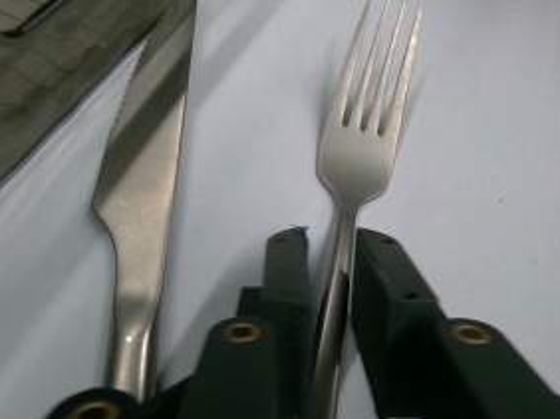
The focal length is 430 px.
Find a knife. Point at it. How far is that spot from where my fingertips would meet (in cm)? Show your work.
Where the fingertips would meet: at (328, 266), depth ≈ 11.4 cm
Knife: at (138, 173), depth ≈ 11.9 cm
Ahead = object depth − fingertip depth = 11.9 − 11.4 = 0.5 cm
Right of the fingertips ≈ -5.2 cm
Down from the fingertips ≈ -2.5 cm
Distance = √(ahead² + right² + down²) = √(0.5² + (-5.2)² + (-2.5)²) = 5.8 cm
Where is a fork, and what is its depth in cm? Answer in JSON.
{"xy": [360, 134], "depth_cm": 13.3}
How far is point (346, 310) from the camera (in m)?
0.097
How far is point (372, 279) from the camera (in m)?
0.084
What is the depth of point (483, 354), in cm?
6.2
